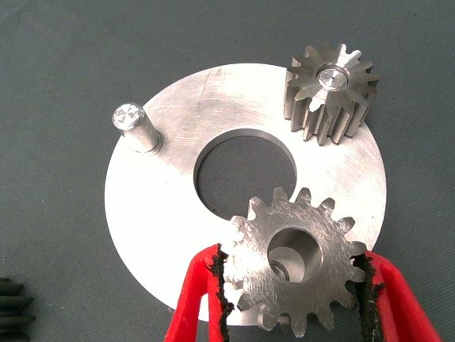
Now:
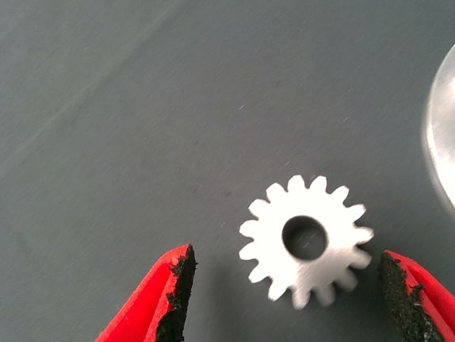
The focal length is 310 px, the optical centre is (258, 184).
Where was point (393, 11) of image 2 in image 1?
[107, 85]
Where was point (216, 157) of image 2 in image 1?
out of view
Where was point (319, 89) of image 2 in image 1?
[32, 160]
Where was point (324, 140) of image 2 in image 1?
[29, 207]
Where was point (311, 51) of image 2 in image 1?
[31, 125]
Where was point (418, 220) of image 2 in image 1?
[98, 272]
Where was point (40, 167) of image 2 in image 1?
out of view
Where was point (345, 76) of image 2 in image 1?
[57, 147]
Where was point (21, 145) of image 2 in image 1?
out of view
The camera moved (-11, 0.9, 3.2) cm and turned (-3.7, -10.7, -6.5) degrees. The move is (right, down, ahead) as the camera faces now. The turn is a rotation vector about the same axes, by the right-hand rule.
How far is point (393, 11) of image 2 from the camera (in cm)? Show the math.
Match in image 1: (107, 85)
Lens distortion: small
Corrected for the turn = (107, 85) rotated by (3.7, 10.7, 6.5) degrees = (183, 57)
Disparity in x = 183 - 393 = -210 px
Pixels from centre = 183 - 258 = -75 px
Depth = (focal length · move right - pixels from centre · move ahead) / disparity = (310 · (-11) - (-75) · 3.2) / (-210) = (-3410 - (-240)) / (-210) = -3170 / (-210) = 15.1 cm
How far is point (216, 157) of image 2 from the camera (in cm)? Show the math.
Match in image 1: out of view, so can't triangulate
Depth ≈ 13.9 cm
